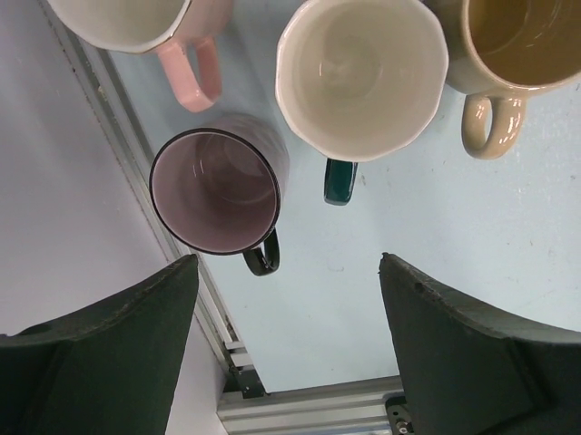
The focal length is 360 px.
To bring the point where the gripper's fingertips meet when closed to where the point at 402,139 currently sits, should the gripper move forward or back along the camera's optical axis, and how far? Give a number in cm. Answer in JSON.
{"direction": "forward", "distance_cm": 3.3}

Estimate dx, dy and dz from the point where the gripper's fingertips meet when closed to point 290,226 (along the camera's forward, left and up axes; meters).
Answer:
(0.184, 0.001, 0.012)

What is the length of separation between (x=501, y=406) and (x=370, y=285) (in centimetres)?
29.1

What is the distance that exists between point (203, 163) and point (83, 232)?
12.4cm

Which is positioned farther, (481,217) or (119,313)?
(481,217)

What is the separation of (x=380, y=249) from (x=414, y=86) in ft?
0.595

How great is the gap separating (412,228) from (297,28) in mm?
213

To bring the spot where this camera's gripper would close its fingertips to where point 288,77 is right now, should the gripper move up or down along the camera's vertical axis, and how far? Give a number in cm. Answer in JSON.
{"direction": "up", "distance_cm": 9.1}

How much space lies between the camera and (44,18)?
0.306 m

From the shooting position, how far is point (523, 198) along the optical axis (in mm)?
300

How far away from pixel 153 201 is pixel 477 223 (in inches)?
10.57

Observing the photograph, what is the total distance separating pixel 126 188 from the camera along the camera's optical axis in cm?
36.7

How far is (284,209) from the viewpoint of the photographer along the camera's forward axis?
32.7 centimetres

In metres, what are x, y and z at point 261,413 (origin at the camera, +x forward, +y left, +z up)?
(0.453, 0.041, -0.249)

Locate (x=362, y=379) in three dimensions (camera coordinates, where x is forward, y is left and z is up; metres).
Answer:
(0.408, -0.080, -0.184)

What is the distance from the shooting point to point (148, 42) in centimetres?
17.5

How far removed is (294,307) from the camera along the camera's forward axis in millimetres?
374

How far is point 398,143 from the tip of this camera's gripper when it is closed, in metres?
0.087

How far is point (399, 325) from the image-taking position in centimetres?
12.2

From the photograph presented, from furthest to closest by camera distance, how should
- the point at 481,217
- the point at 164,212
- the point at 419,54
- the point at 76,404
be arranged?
the point at 481,217
the point at 164,212
the point at 419,54
the point at 76,404

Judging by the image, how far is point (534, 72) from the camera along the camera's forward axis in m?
0.201

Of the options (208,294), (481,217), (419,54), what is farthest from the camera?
(208,294)

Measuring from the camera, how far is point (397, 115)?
193mm

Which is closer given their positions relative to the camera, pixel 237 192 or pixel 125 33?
pixel 125 33

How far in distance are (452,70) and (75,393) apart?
0.229 m

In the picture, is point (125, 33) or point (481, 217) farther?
point (481, 217)

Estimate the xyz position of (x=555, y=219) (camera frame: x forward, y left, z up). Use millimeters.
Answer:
(305, -227, 1)
